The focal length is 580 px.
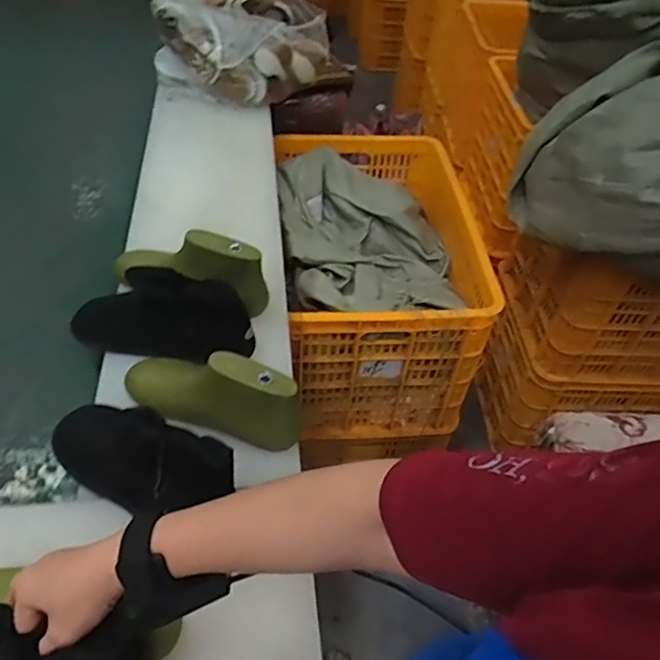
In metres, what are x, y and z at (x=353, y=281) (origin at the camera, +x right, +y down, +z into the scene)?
(0.044, -0.089, 1.067)

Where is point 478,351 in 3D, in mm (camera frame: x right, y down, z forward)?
(280, 41, 1087)

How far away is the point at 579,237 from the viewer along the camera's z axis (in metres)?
0.999

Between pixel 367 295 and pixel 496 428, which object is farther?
pixel 496 428

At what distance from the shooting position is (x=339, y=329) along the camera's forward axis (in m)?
0.991

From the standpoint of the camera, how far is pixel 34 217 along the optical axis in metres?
0.925

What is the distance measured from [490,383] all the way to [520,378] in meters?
0.193

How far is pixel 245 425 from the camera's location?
0.633m

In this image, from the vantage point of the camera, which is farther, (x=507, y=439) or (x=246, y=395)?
(x=507, y=439)

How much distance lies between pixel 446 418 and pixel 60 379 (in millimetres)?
793

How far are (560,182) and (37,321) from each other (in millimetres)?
897

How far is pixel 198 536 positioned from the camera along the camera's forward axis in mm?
382

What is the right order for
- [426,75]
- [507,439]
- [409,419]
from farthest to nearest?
1. [426,75]
2. [507,439]
3. [409,419]

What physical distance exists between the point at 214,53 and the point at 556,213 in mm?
722

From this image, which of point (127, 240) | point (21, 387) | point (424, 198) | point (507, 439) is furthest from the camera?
point (507, 439)

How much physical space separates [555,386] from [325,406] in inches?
22.08

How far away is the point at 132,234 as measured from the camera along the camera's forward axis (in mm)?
967

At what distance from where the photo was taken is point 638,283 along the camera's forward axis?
3.696ft

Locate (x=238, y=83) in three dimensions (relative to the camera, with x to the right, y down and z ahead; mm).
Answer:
(-188, -509, 1189)

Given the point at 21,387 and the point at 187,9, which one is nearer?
the point at 21,387

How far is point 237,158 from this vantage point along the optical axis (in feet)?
3.395

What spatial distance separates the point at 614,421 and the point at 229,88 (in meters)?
0.962

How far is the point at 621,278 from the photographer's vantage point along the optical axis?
1.127 metres
